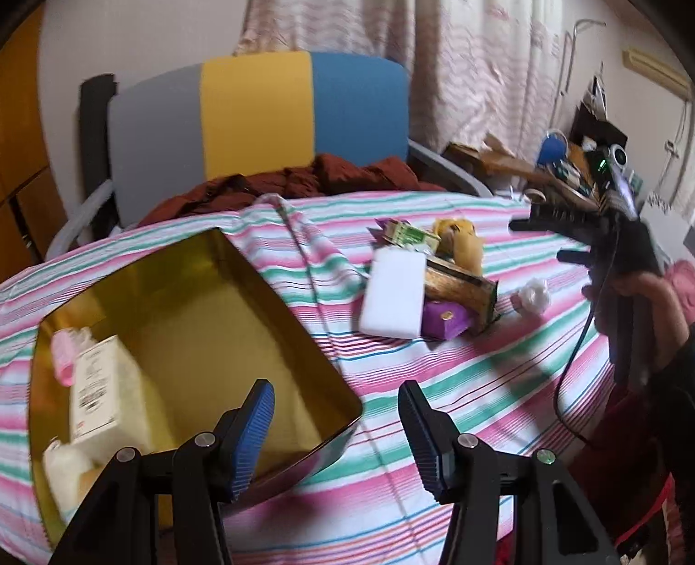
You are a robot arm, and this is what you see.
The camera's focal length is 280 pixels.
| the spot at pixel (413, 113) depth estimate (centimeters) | 99.9 |
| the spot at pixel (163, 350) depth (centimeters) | 23.5 |
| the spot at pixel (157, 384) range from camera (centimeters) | 20.6 |
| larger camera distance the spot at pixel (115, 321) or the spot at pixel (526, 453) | spot at pixel (115, 321) |
